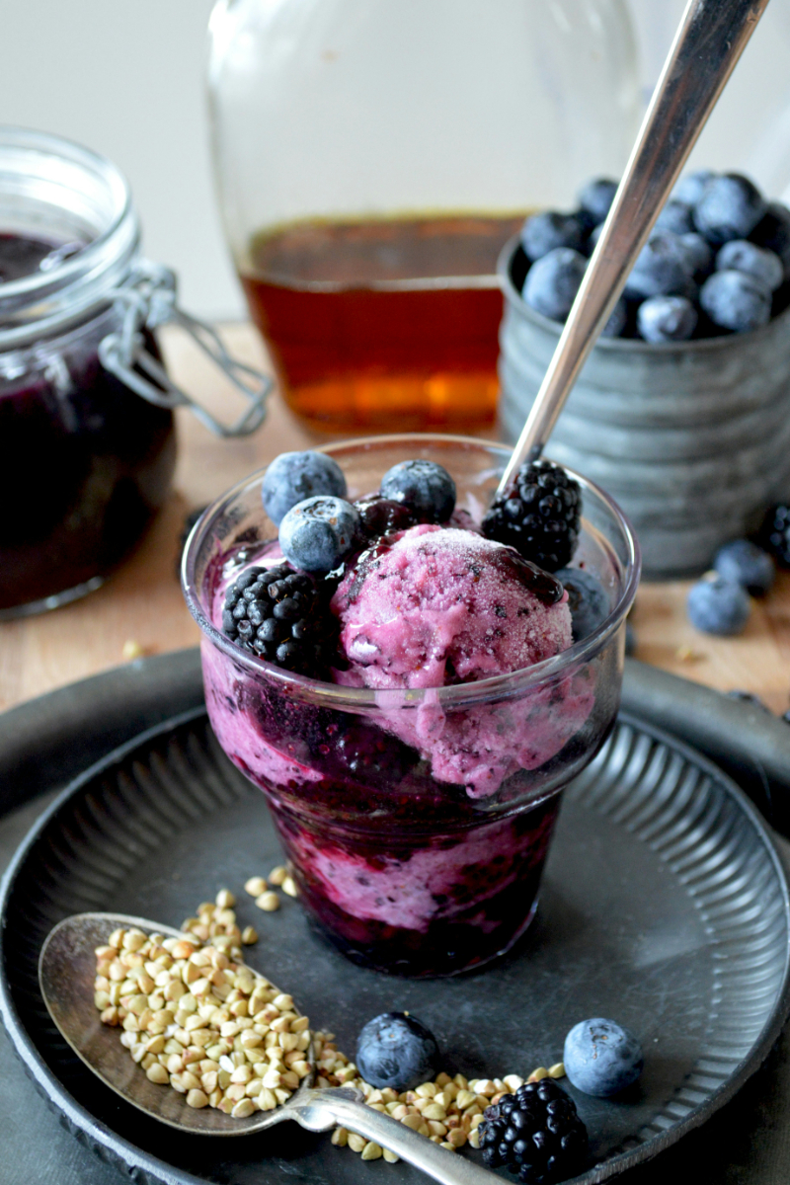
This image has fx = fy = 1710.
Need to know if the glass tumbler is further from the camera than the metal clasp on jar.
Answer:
no
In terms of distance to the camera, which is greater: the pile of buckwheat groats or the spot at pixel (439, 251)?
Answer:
spot at pixel (439, 251)
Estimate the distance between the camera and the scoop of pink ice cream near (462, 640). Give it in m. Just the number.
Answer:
0.314
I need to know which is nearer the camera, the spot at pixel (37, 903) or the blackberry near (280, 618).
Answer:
blackberry near (280, 618)
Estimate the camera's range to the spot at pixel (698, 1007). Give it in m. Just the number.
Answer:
0.343
